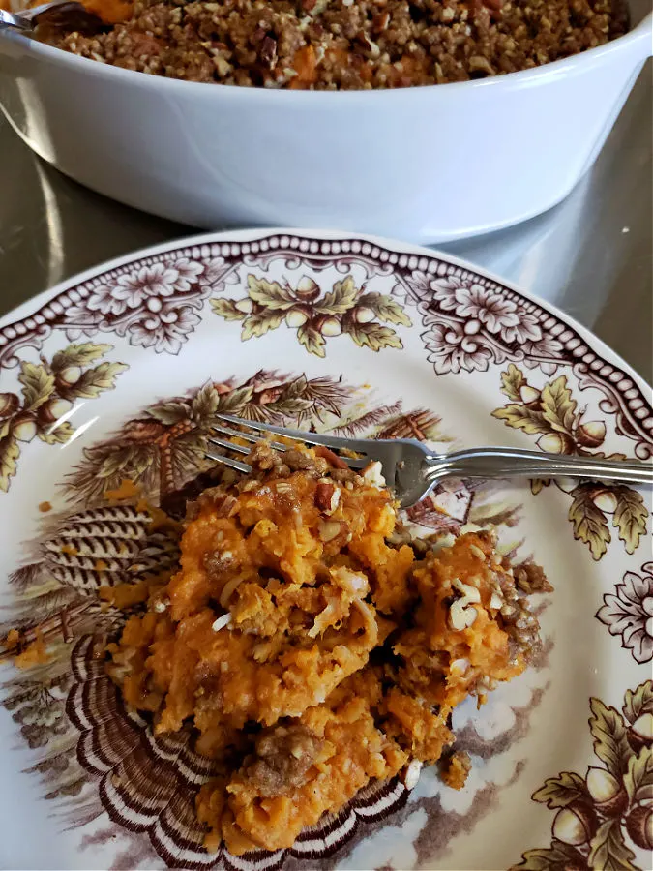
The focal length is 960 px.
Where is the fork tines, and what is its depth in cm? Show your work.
Location: (264, 432)
Endpoints: (210, 437), (363, 447)
Apparent span = √((363 - 210)² + (447 - 437)²) = 153 px
Real span ≈ 5.2 cm
Depth = focal length × real span / apparent span = 960 × 5.2 / 153 = 32.6 cm
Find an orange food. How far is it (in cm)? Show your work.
Location: (314, 645)
Endpoints: (133, 706), (531, 571)
Apparent span = √((531 - 133)² + (706 - 571)²) = 420 px
Real span ≈ 12.0 cm
Depth = focal length × real span / apparent span = 960 × 12.0 / 420 = 27.4 cm
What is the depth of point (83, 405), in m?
0.33
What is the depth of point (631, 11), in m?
0.38
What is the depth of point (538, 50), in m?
0.37
